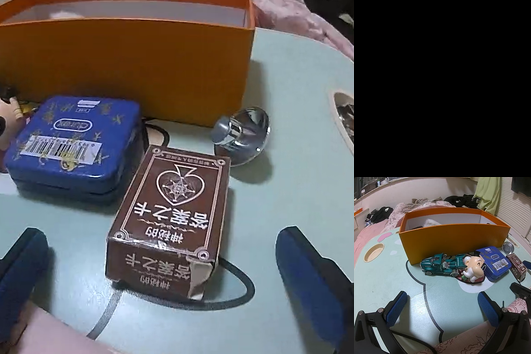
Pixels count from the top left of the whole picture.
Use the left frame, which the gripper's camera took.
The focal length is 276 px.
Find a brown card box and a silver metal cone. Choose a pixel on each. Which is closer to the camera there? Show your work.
Brown card box: at (175, 215), depth ~ 10.2 cm
Silver metal cone: at (241, 130), depth ~ 13.7 cm
Comparison: 10.2 < 13.7
Closer: brown card box
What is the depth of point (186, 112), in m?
0.169
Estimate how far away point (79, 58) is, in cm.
15.9
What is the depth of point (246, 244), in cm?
11.4
